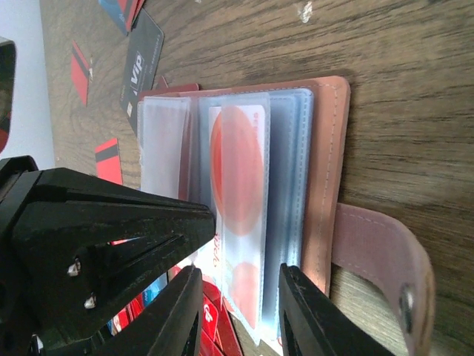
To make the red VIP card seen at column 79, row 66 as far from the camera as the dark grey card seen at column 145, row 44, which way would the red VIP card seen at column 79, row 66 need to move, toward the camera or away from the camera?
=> Toward the camera
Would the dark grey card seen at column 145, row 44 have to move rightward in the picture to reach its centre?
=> Yes
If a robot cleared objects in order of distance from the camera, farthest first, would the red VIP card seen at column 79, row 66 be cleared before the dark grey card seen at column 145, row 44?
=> Yes
